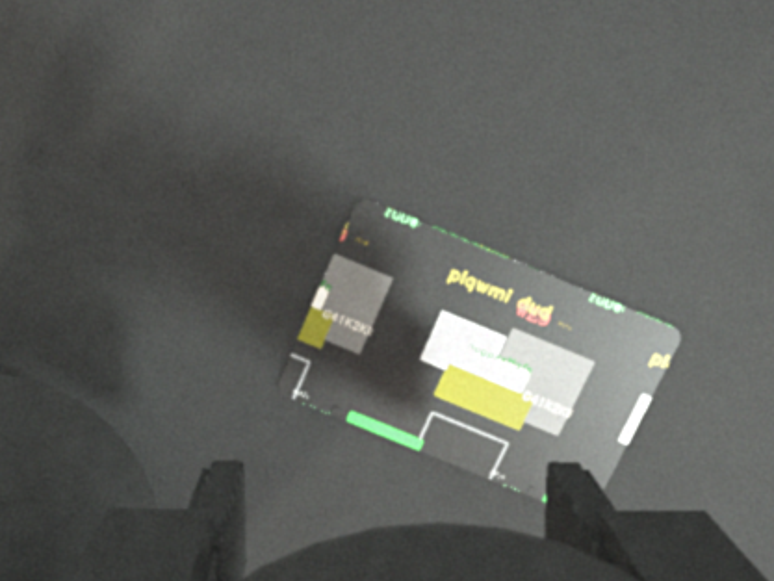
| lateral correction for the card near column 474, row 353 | Right. |
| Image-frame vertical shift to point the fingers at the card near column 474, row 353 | Up. |
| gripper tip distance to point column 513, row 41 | 107 mm. |
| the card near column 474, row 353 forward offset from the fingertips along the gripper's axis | 37 mm. |
